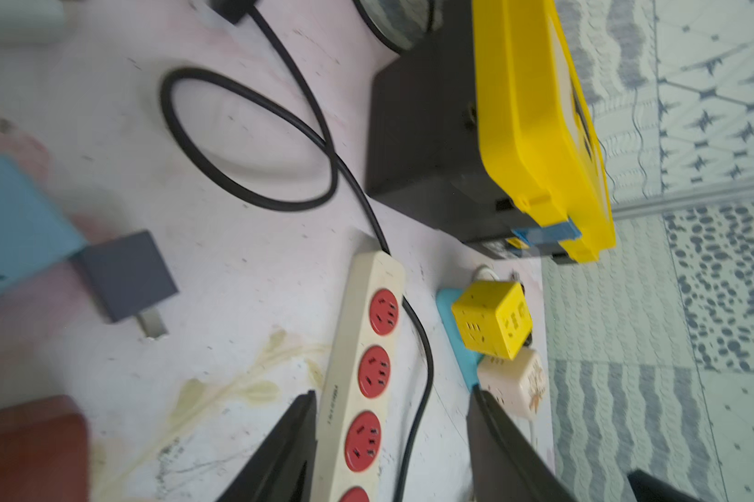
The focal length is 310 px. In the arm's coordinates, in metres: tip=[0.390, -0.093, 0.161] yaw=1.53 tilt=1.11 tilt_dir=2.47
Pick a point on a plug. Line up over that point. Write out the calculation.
Plug: pixel (227, 2)
Going straight down, the gripper lands at: (210, 384)
Offset right in the picture: about -0.043 m, ignoring height (the point only appears right of the landing spot because of the viewpoint)
Offset up in the picture: about 0.221 m
Picture right, in the arm's axes = (cos(yaw), sin(yaw)) = (cos(1.53), sin(1.53)) = (0.041, 0.999)
Picture up, in the arm's axes = (-sin(yaw), cos(yaw)) = (-0.999, 0.041)
Move = offset right * picture right + offset up * picture up = -0.043 * (0.041, 0.999) + 0.221 * (-0.999, 0.041) = (-0.223, -0.034) m
New position = tip + move = (0.390, -0.093) + (-0.223, -0.034) = (0.167, -0.127) m
Length of the move = sqrt((-0.223)^2 + (-0.034)^2) = 0.226 m
Lined up before moving (within 0.02 m)? 0.226 >= 0.02, so no
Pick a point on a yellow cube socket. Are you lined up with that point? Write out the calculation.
Yellow cube socket: pixel (493, 317)
Going straight down, the gripper lands at: (210, 384)
Offset right in the picture: about 0.231 m
Offset up in the picture: about 0.048 m
Picture right, in the arm's axes = (cos(yaw), sin(yaw)) = (cos(1.53), sin(1.53)) = (0.041, 0.999)
Picture up, in the arm's axes = (-sin(yaw), cos(yaw)) = (-0.999, 0.041)
Move = offset right * picture right + offset up * picture up = 0.231 * (0.041, 0.999) + 0.048 * (-0.999, 0.041) = (-0.038, 0.233) m
New position = tip + move = (0.390, -0.093) + (-0.038, 0.233) = (0.352, 0.140) m
Length of the move = sqrt((-0.038)^2 + 0.233^2) = 0.236 m
Lined up (within 0.02 m)? 0.236 >= 0.02, so no
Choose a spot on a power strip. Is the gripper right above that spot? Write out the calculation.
Power strip: pixel (352, 416)
Going straight down, the gripper lands at: (210, 384)
Offset right in the picture: about 0.091 m
Offset up in the picture: about -0.025 m
Picture right, in the arm's axes = (cos(yaw), sin(yaw)) = (cos(1.53), sin(1.53)) = (0.041, 0.999)
Picture up, in the arm's axes = (-sin(yaw), cos(yaw)) = (-0.999, 0.041)
Move = offset right * picture right + offset up * picture up = 0.091 * (0.041, 0.999) + (-0.025) * (-0.999, 0.041) = (0.029, 0.090) m
New position = tip + move = (0.390, -0.093) + (0.029, 0.090) = (0.419, -0.003) m
Length of the move = sqrt(0.029^2 + 0.090^2) = 0.095 m
Lined up (within 0.02 m)? 0.095 >= 0.02, so no
